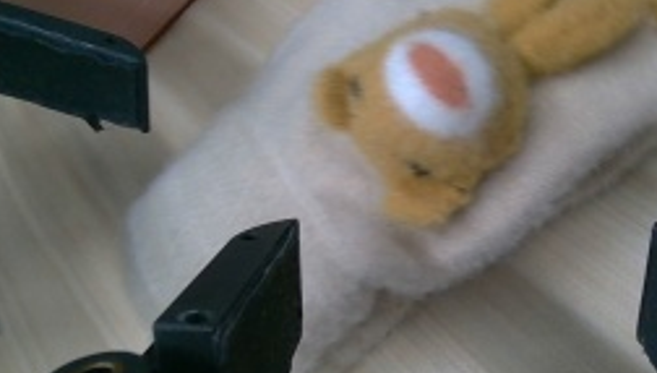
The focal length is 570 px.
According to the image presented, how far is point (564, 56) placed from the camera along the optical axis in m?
0.12

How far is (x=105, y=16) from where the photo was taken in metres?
0.23

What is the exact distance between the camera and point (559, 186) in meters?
0.12

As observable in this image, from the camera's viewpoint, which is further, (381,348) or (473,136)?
(381,348)

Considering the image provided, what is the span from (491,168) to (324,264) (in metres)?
0.04

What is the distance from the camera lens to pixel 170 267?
0.474 ft

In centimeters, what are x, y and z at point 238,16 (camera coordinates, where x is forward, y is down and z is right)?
(23.4, -6.6, -3.4)

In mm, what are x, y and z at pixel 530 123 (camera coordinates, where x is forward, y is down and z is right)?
(119, -14, 44)

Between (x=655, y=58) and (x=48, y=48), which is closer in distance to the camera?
(x=655, y=58)

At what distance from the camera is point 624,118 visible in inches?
4.57

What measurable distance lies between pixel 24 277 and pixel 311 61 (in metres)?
0.15

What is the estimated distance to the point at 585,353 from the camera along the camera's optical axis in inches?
4.88

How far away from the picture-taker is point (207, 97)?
223 millimetres

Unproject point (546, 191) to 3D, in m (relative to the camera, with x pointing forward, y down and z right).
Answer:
(0.119, 0.001, 0.048)

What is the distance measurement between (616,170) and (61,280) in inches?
7.55

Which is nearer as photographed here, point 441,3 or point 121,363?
point 121,363

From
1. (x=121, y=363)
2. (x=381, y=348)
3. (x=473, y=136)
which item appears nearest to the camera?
(x=121, y=363)

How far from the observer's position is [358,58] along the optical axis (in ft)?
0.41

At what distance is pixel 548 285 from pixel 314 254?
0.192ft

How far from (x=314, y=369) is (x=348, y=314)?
0.03m

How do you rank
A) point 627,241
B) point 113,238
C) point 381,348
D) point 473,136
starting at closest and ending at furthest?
point 473,136 < point 627,241 < point 381,348 < point 113,238

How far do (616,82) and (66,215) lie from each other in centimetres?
20.2

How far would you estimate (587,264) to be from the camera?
0.432 feet
